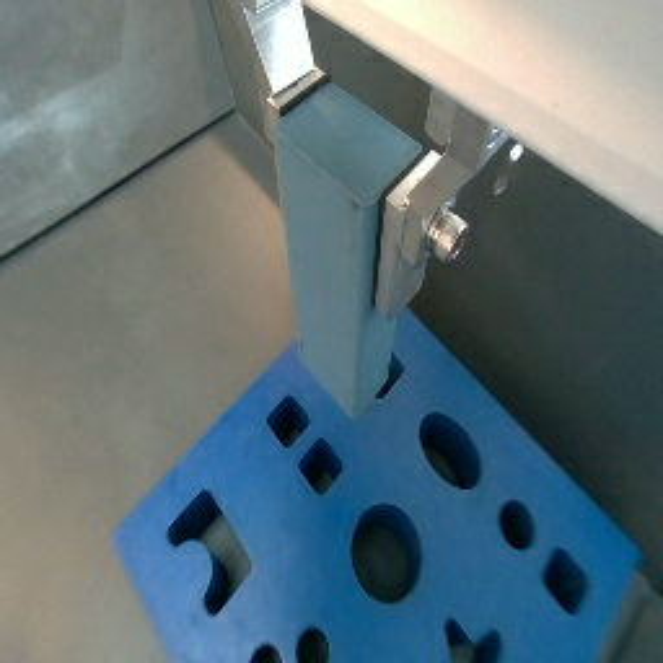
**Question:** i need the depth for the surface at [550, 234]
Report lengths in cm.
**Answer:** Approximately 26.2 cm.

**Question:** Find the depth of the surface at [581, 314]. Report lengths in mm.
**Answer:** Approximately 261 mm.

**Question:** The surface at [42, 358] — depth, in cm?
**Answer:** Approximately 35.2 cm.

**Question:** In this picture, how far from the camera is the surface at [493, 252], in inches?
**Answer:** Approximately 11.7 in.

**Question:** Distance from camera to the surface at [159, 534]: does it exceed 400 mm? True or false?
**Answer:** False.

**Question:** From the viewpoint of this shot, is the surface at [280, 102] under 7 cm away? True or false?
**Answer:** False.

